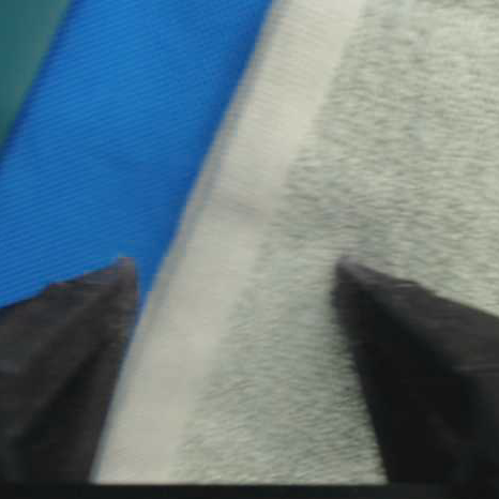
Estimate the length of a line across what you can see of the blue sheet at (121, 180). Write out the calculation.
Actual size ≈ 4.1 cm
Opposite edges: (14, 129), (181, 209)
Size in the image = sqrt((181 - 14)^2 + (209 - 129)^2) = 185 px
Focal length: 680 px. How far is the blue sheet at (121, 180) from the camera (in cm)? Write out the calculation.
Depth = focal length * actual size / size in the image = 680 * 4.1 / 185 = 15.1 cm
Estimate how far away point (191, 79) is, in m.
0.140
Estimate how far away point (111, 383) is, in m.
0.145
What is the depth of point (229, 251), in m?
0.136
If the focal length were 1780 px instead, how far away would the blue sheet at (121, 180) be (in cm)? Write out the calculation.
Depth = focal length * actual size / size in the image = 1780 * 4.1 / 185 = 39.4 cm
